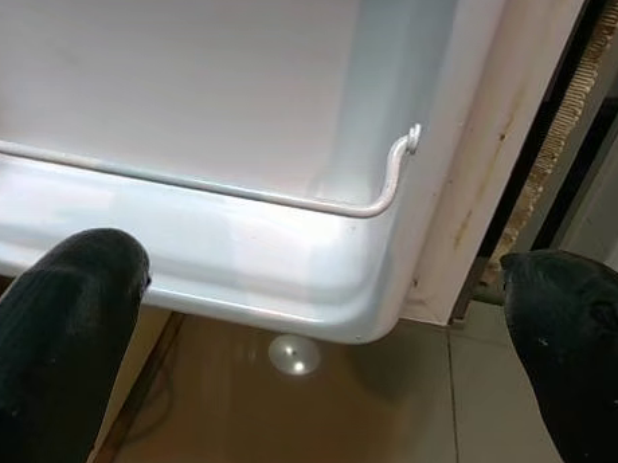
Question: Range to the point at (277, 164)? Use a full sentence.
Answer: In this image, the depth of the point at (277, 164) is roughly 25.1 centimeters.

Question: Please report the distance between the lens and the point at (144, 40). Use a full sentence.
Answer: The camera is separated from the point at (144, 40) by 22.4 centimeters.

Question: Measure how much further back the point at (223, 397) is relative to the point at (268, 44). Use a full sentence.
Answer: In this image, the point at (223, 397) is behind the point at (268, 44) by roughly 69.5 centimeters.

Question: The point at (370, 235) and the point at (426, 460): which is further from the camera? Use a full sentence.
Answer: Measured from the camera, the farther of the point at (370, 235) and the point at (426, 460) is the point at (426, 460).

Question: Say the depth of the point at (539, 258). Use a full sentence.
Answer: Along the camera's viewing axis, the point at (539, 258) is 9.4 centimeters out.

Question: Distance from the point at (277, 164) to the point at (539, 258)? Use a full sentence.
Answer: Measured in 3D, the distance from the point at (539, 258) to the point at (277, 164) is 17.0 centimeters.

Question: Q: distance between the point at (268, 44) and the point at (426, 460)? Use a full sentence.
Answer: The point at (268, 44) and the point at (426, 460) sit about 82.8 centimeters from each other.

